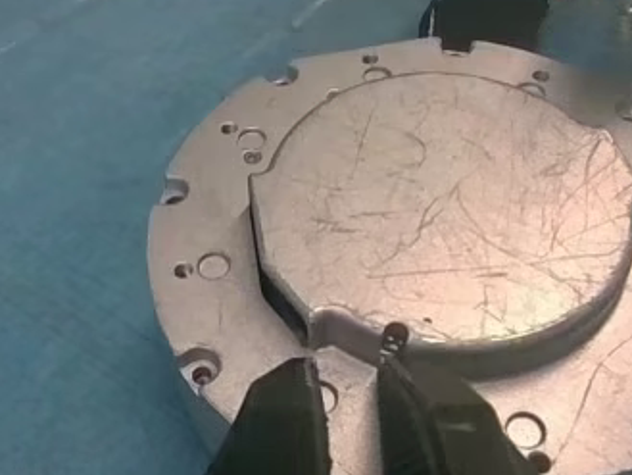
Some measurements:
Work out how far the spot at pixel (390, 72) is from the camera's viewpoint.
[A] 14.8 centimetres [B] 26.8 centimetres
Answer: [A] 14.8 centimetres
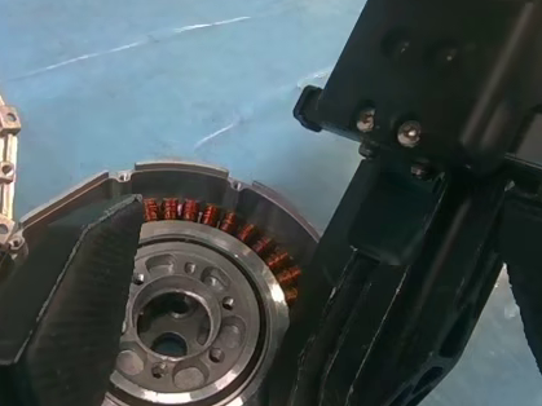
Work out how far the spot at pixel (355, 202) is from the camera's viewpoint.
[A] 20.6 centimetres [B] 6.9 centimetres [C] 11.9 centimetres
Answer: [C] 11.9 centimetres
